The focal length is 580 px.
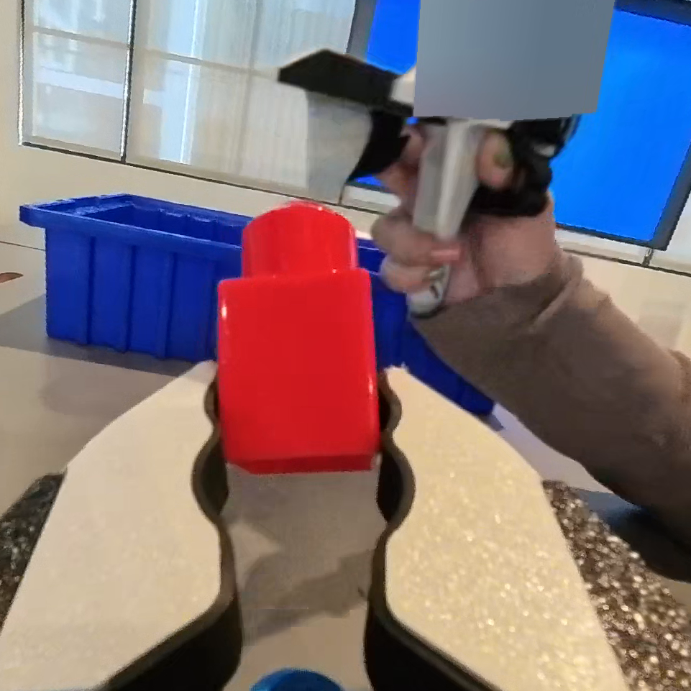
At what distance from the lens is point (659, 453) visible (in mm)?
358

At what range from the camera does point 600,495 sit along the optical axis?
0.409 metres

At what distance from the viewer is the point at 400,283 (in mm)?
324

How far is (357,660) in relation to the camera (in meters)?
0.204

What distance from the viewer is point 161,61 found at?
398.6cm

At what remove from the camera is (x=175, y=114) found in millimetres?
4058

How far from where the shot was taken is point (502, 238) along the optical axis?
0.317 m

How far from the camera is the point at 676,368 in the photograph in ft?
1.204
